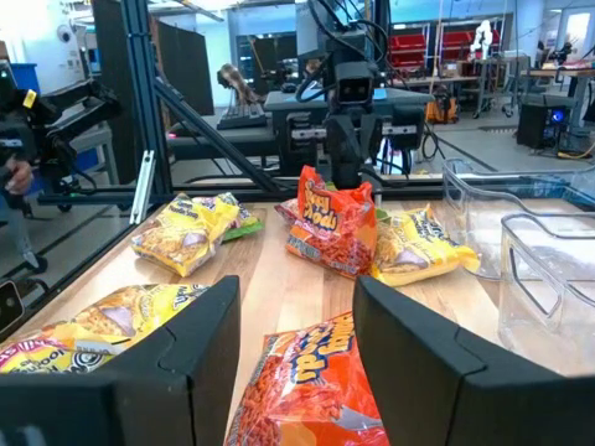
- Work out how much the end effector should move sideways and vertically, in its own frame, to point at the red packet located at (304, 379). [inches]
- right by 0.7in / down by 4.7in
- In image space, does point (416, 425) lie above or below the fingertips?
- below
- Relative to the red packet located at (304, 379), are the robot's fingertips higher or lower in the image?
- higher
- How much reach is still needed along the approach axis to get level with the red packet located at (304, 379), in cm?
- around 10.3cm
